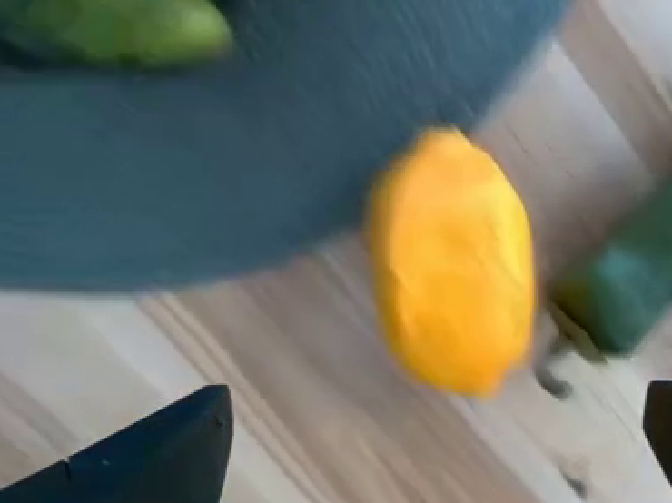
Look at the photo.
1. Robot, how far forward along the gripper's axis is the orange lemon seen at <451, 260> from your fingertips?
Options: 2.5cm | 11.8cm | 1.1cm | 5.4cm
5.4cm
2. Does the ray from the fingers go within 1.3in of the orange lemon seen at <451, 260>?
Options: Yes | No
Yes
